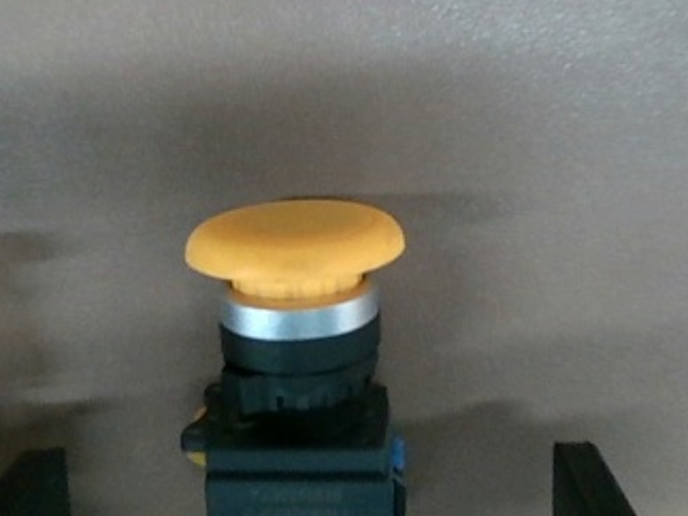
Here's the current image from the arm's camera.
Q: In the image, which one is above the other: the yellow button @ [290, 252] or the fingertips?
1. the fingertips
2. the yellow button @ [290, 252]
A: 2
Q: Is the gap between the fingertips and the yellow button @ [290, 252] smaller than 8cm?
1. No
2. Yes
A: 2
